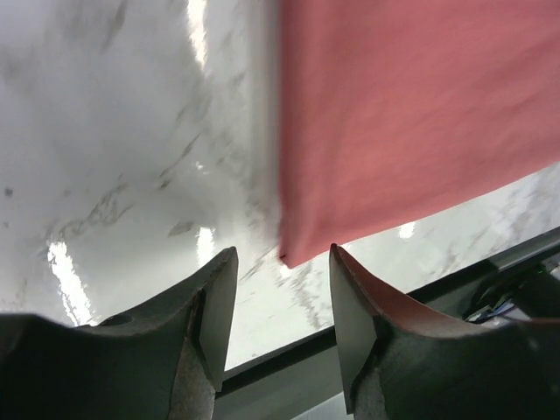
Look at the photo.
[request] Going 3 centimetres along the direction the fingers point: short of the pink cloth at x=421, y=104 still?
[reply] yes
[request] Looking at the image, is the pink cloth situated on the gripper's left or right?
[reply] right
